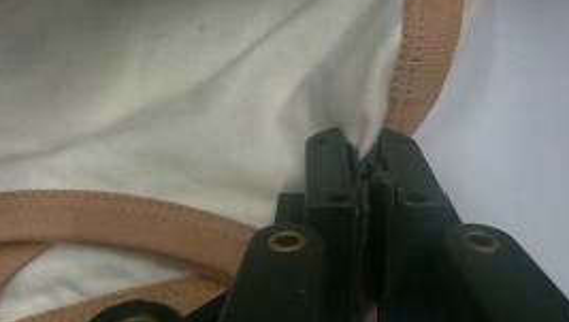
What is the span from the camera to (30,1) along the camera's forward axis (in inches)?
5.51

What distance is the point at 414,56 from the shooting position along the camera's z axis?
0.331ft

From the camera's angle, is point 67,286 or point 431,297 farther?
point 67,286

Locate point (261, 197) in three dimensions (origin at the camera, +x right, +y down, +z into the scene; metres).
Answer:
(-0.005, 0.008, 0.099)

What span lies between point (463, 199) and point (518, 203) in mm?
13

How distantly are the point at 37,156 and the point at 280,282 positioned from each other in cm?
7.2

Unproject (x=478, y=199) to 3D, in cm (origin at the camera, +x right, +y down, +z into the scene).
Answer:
(4.6, 0.9, 10.6)

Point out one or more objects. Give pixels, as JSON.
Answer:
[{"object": "tan band", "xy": [427, 15]}]

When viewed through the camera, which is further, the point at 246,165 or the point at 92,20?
the point at 92,20

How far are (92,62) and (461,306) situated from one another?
0.347ft

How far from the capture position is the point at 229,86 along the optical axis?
0.353 feet

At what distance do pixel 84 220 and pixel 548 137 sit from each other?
109mm

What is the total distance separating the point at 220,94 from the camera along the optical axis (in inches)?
4.20

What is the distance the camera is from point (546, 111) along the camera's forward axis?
0.113 meters

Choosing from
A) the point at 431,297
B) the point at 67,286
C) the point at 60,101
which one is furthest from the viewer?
the point at 60,101

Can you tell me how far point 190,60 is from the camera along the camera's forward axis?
0.118m

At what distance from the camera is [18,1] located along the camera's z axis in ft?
0.461

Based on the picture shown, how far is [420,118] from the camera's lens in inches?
3.91
